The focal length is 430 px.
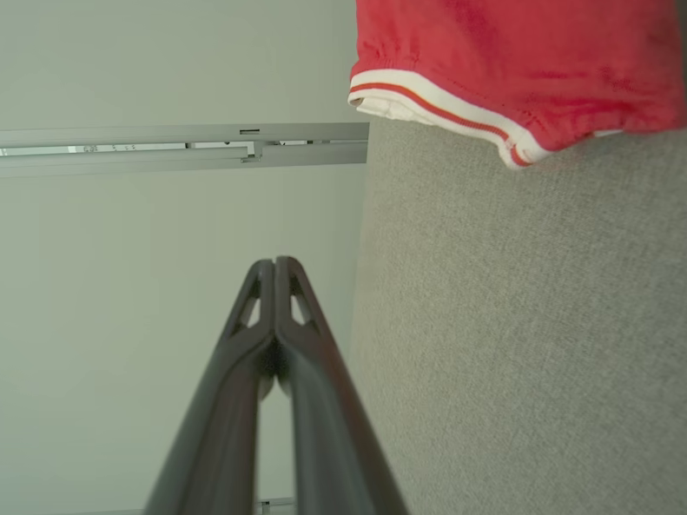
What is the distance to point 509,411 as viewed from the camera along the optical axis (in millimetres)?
234

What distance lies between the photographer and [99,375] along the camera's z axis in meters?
0.872

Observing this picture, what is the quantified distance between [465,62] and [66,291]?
84.9cm

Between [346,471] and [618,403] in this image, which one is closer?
[346,471]

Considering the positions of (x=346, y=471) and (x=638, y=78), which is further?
(x=638, y=78)

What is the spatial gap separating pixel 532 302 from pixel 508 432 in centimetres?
7.1

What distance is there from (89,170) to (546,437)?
2.434ft

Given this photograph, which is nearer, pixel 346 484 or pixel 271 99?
pixel 346 484

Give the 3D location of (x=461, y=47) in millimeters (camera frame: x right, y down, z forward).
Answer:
(45, -80, 170)

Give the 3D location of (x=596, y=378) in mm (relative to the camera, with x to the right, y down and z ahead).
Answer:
(95, 46, 184)

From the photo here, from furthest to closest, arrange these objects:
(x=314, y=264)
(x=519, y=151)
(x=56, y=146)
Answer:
(x=314, y=264), (x=56, y=146), (x=519, y=151)

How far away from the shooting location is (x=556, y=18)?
145 mm

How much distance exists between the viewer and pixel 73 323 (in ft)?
2.631

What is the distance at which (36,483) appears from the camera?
984mm

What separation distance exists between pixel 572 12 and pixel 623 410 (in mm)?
138

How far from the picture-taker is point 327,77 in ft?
2.345

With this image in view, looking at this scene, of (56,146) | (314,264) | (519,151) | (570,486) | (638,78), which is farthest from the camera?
(314,264)

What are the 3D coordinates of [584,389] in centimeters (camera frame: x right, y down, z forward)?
(9.4, 5.2, 19.0)

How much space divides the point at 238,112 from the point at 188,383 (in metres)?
0.591

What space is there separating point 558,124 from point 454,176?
0.114 m

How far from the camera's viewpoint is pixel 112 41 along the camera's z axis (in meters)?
0.620

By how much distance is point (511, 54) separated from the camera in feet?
0.524

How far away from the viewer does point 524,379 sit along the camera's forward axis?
0.730 ft
